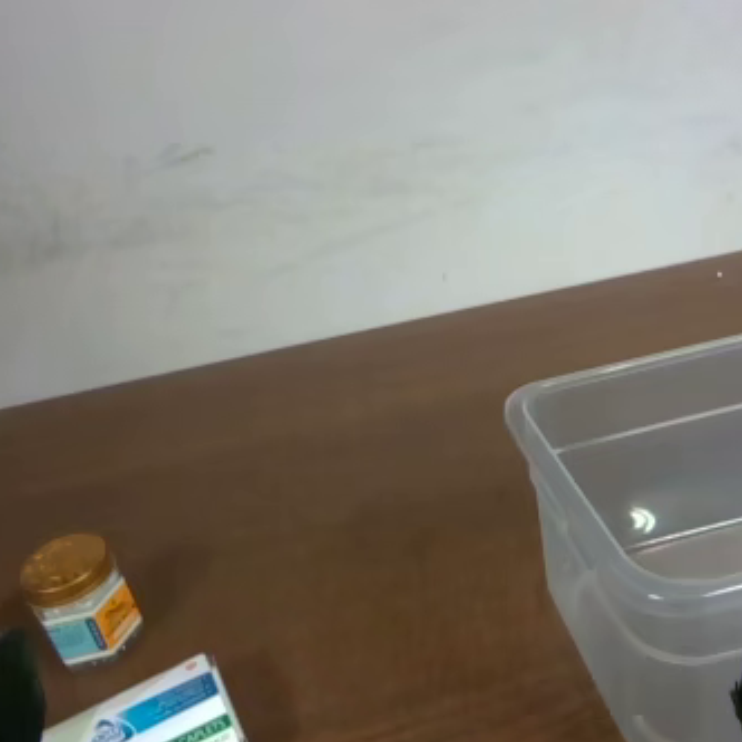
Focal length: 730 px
<question>To slip past the jar without contact, should the gripper travel along the left or right part of the frame?</question>
<answer>right</answer>
<question>From the camera's perspective, if the gripper moves sideways to knock the jar aside, is the gripper side closest to the jar its right or left?</question>
<answer>left</answer>
